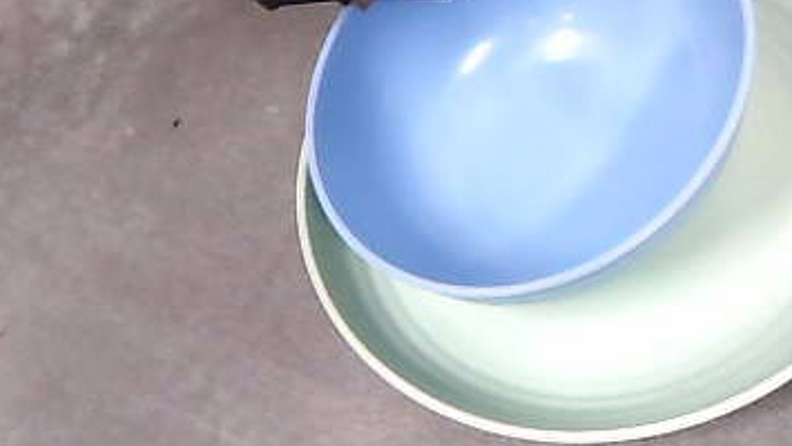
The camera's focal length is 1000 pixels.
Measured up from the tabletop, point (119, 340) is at 0 mm.
